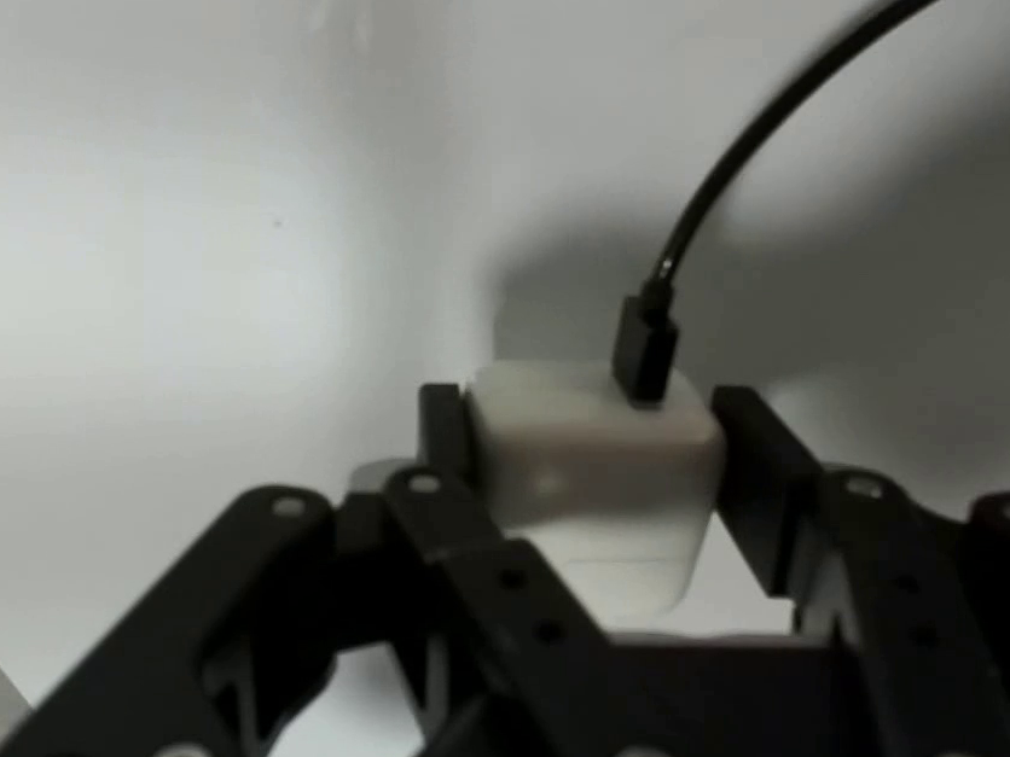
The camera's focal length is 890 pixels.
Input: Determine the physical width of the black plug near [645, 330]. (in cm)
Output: Best guess: 1.1 centimetres.
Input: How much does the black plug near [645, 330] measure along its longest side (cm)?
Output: Roughly 2.2 centimetres at its longest.
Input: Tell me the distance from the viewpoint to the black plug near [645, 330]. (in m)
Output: Its depth is about 0.149 metres.
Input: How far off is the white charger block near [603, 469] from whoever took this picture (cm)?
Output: About 14.3 centimetres.
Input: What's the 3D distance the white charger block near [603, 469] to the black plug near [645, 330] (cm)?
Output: Approximately 2.5 centimetres.
